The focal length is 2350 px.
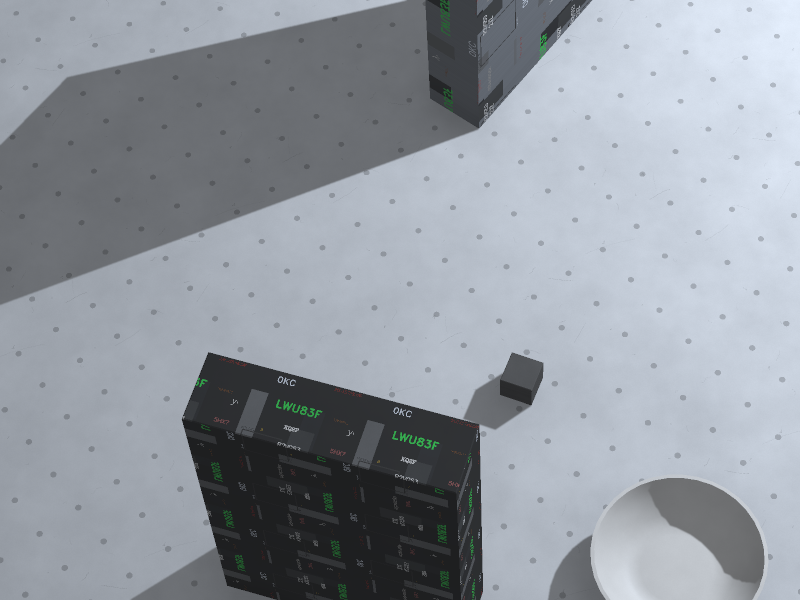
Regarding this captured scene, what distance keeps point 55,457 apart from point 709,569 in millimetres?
552

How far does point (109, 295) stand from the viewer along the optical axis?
6.731 feet

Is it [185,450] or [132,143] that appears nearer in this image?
[185,450]

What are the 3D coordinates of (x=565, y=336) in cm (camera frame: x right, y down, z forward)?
(14.2, 3.1, 201.4)

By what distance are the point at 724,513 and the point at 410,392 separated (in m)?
0.28

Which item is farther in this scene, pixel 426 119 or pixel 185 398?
pixel 426 119

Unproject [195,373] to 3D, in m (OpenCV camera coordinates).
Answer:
(-0.175, 0.063, 2.011)

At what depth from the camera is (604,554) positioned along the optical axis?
189.5 centimetres

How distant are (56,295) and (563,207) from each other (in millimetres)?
452

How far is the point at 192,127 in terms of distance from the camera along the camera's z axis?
213.3cm

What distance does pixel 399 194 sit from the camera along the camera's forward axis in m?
2.09

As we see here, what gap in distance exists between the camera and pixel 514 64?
2.10 metres

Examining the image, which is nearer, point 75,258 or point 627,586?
point 627,586

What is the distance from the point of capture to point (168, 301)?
6.714 ft

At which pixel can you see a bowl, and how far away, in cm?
(678, 543), 191.3 cm

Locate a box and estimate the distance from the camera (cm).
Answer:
(334, 489), 166.9 cm

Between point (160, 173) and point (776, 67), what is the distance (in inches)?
22.32

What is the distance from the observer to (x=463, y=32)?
78.94 inches

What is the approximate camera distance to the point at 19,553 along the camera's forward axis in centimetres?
193.6
